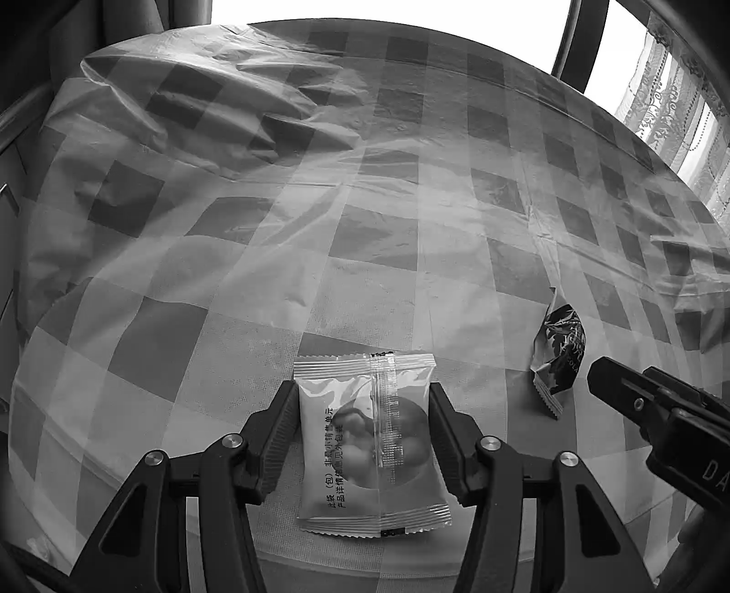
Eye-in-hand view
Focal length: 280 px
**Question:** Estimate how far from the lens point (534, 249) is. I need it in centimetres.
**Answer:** Point (534, 249) sits about 20.6 cm away.

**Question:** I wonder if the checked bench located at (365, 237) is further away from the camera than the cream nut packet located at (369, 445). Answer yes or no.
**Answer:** Yes

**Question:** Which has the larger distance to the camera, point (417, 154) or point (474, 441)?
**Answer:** Point (417, 154) is farther.

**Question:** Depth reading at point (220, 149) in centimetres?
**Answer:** Its depth is about 20.2 cm.

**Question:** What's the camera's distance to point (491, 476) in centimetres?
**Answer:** Approximately 6.1 cm.

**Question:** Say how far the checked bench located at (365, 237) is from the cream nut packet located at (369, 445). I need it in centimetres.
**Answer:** That's roughly 13.4 cm.

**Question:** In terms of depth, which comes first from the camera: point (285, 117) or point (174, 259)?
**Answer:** Point (174, 259) is closest.

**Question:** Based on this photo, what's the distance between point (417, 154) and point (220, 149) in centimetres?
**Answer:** roughly 19.7 cm

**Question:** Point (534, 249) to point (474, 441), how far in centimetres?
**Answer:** ~19.8 cm

